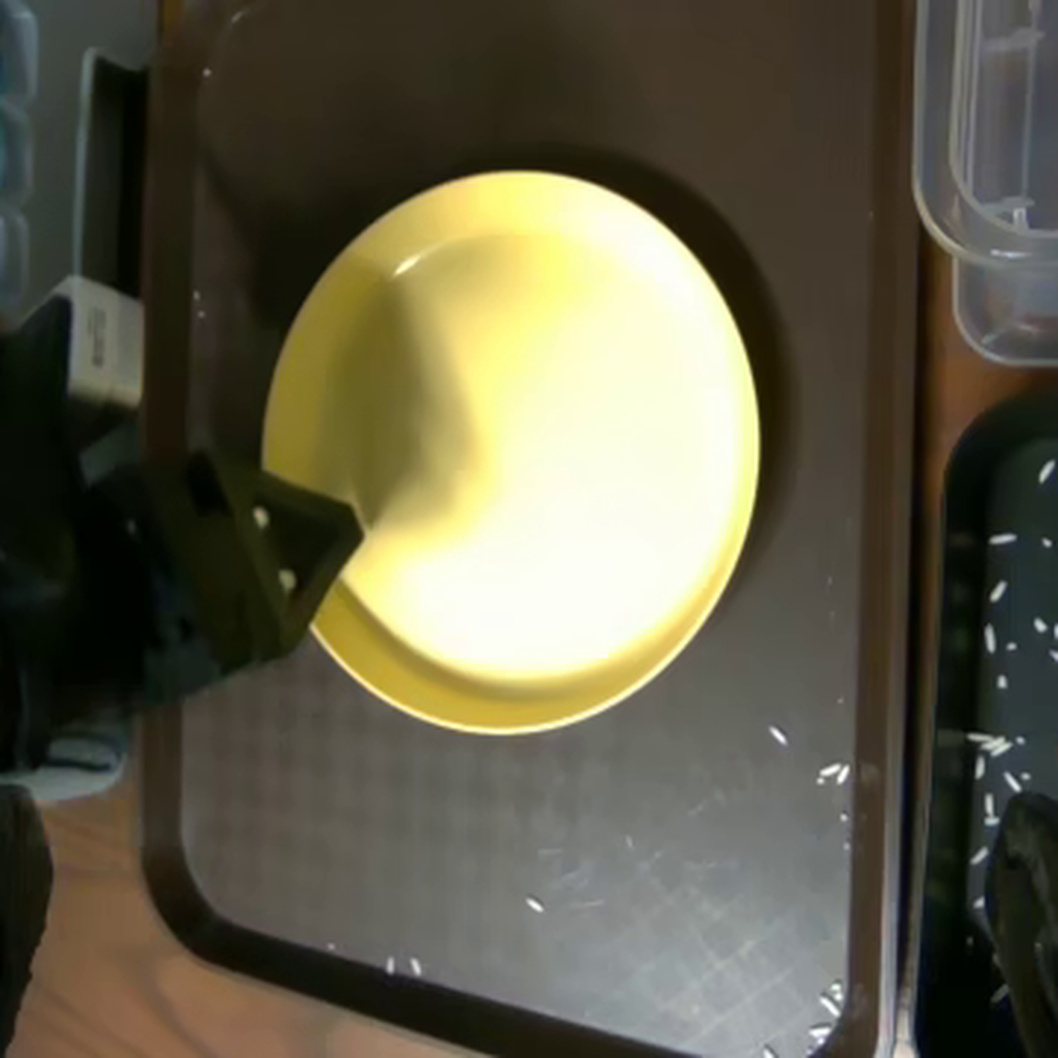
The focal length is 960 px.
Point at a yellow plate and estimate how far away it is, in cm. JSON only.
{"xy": [509, 401], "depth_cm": 33.3}
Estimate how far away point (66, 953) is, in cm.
44.6
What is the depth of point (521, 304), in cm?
33.2
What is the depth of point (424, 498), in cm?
34.9
